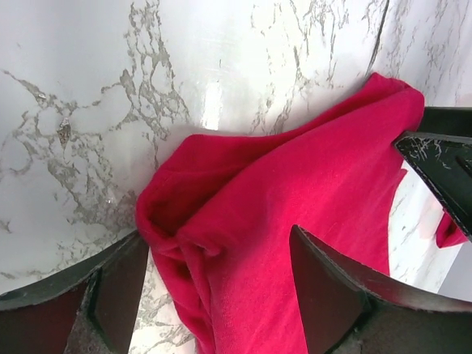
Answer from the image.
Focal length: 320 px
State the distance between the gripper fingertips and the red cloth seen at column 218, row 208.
2 centimetres.

